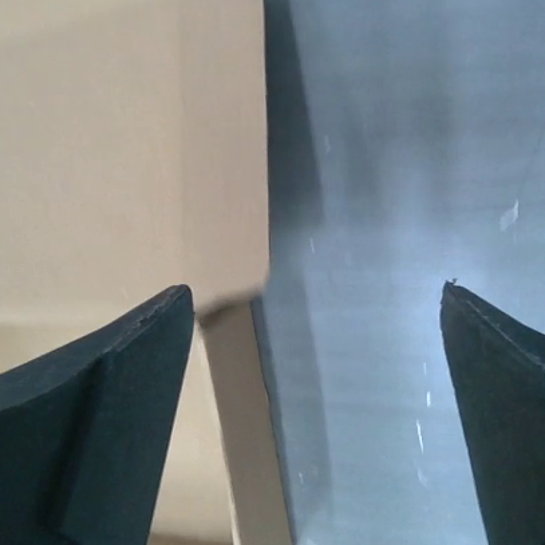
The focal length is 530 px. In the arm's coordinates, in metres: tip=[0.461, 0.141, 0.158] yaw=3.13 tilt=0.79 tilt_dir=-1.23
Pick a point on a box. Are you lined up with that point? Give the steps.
Box: at (83, 129)
Spot straight below the gripper: (402, 228)
Offset right in the image ≈ -0.169 m
Offset up in the image ≈ 0.053 m
Image right, in the arm's axes = (cos(yaw), sin(yaw)) = (cos(3.13), sin(3.13)) = (-1.000, 0.012)
Image up, in the arm's axes = (-sin(yaw), cos(yaw)) = (-0.012, -1.000)
Move = offset right × image right + offset up × image up = -0.169 × (-1.000, 0.012) + 0.053 × (-0.012, -1.000) = (0.168, -0.055) m
New position = tip + move = (0.461, 0.141) + (0.168, -0.055) = (0.629, 0.086) m
Distance to move = √(0.168² + (-0.055)²) = 0.177 m
Lined up (within 0.02 m)? 0.177 ≥ 0.02, so no
